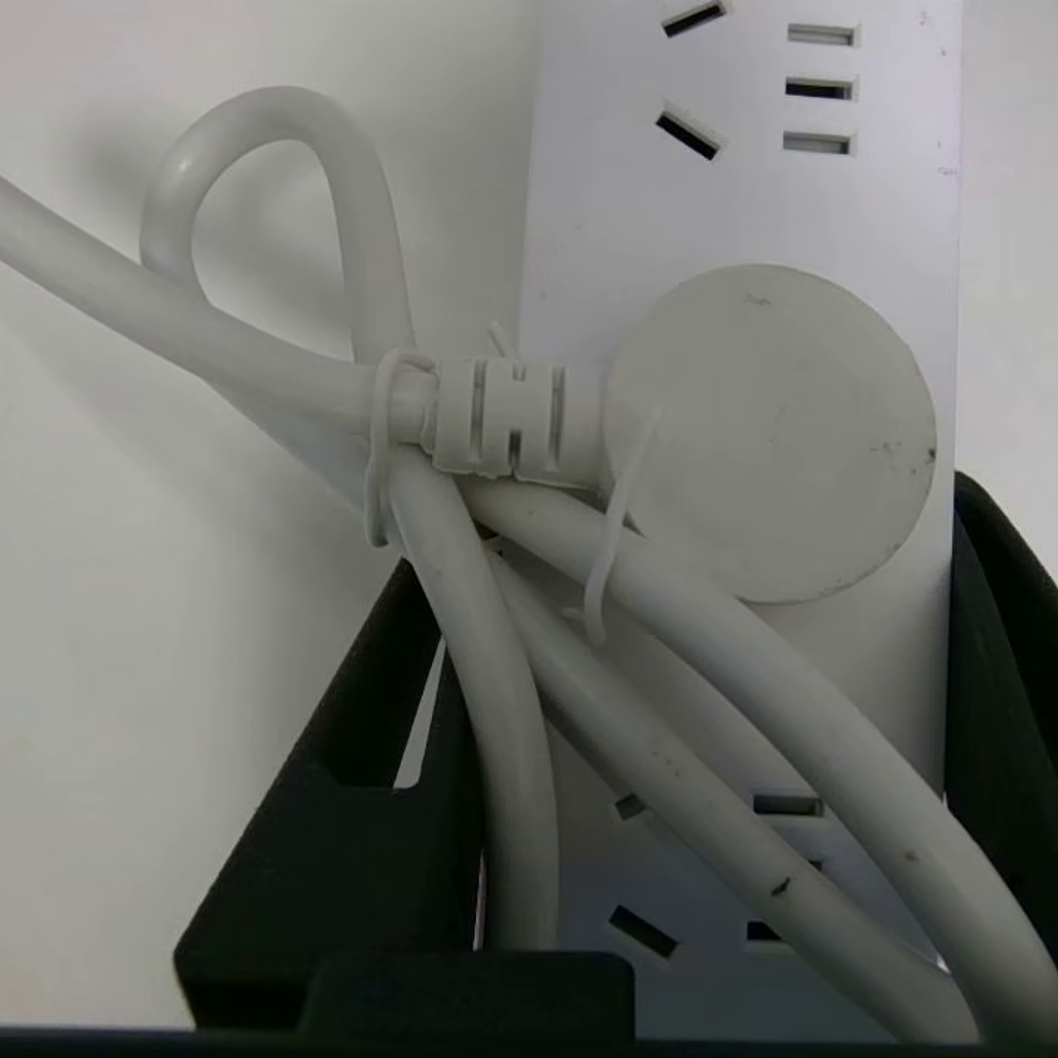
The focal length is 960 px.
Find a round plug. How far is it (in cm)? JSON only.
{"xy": [772, 432], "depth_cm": 9.6}
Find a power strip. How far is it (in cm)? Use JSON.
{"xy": [750, 190], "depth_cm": 11.2}
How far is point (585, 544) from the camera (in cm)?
9.0
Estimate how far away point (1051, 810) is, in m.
0.078
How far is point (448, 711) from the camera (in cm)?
9.1
